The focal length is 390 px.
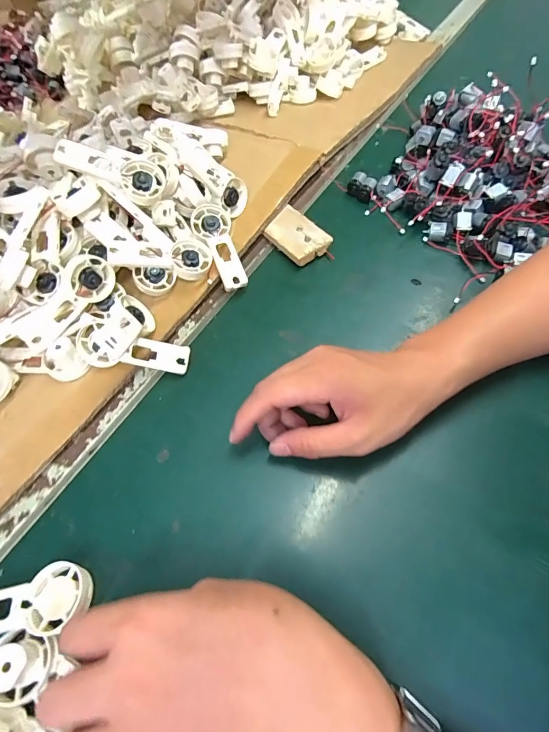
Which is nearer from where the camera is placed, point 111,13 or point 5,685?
point 5,685

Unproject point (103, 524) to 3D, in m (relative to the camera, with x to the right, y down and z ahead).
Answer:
(-0.127, 0.118, 0.287)

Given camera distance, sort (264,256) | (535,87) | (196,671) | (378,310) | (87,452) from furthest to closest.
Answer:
(535,87), (264,256), (378,310), (87,452), (196,671)

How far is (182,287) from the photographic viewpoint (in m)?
0.385

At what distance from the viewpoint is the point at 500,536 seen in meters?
0.277

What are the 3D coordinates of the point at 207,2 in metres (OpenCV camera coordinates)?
(-0.094, -0.511, 0.544)

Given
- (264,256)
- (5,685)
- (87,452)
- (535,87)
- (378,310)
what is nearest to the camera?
(5,685)

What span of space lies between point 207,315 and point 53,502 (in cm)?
20.6

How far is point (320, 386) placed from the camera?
0.868 ft

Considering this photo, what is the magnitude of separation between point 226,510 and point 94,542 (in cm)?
9.6

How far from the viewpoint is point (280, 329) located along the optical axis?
1.216ft

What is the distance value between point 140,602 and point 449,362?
251mm

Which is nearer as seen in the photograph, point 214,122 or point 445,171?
point 445,171

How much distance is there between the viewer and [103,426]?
329 mm

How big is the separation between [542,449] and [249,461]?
0.233m

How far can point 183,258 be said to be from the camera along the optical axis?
1.214 ft

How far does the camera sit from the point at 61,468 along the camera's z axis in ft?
1.020

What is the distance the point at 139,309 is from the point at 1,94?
51.3cm

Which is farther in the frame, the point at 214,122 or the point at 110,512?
the point at 214,122

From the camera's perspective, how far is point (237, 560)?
25.9 centimetres

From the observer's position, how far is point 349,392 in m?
0.266

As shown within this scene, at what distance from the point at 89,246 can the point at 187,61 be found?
33.2cm

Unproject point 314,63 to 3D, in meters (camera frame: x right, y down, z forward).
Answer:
(0.056, -0.420, 0.538)
